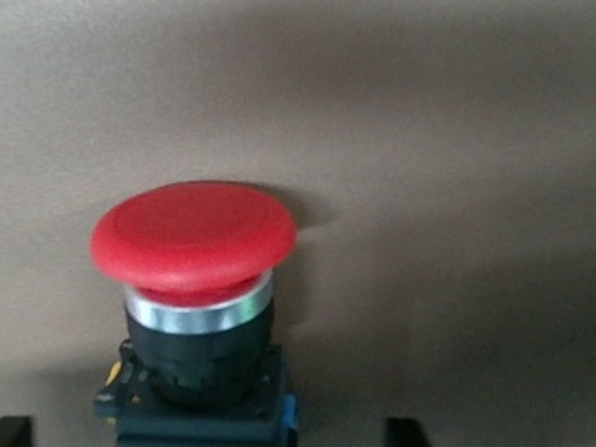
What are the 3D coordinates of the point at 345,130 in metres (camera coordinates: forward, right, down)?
(0.138, 0.009, -0.019)

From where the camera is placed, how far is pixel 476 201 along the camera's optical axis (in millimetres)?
143

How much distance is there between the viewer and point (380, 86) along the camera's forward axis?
13.5cm

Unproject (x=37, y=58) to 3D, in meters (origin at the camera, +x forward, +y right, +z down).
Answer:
(0.134, -0.054, -0.034)

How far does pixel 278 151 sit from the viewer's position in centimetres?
14.0

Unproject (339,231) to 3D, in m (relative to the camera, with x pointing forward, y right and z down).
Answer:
(0.146, 0.009, 0.002)

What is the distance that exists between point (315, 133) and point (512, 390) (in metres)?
0.075

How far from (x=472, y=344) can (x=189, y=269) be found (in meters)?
0.071

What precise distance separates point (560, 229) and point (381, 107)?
4.6cm

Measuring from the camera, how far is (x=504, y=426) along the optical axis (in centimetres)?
16.3

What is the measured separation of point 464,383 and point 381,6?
0.283 feet

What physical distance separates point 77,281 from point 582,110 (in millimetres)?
113

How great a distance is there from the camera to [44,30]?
5.21 inches

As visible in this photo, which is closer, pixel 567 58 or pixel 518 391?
pixel 567 58

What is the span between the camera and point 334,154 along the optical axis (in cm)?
14.0

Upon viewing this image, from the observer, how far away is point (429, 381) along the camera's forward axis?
159 millimetres

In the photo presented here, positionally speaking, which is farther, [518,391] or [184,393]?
[518,391]

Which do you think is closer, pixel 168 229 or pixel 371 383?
pixel 168 229

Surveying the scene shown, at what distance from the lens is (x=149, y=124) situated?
13.9 cm

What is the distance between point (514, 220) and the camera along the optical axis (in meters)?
0.145

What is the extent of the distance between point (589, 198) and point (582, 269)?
0.64 inches
